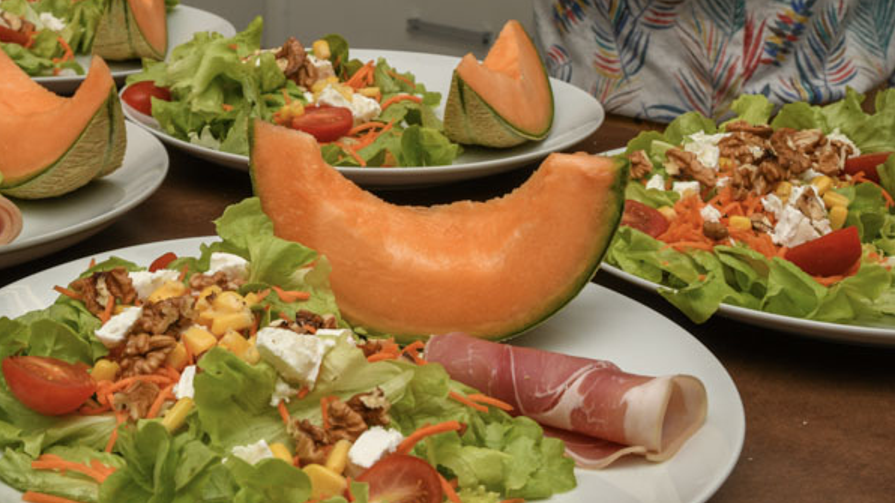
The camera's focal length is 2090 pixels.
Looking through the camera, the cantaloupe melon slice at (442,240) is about 79.1 cm away.
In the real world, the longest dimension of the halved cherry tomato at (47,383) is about 3.0 cm.
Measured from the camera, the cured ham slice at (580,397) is 68.2 cm away.
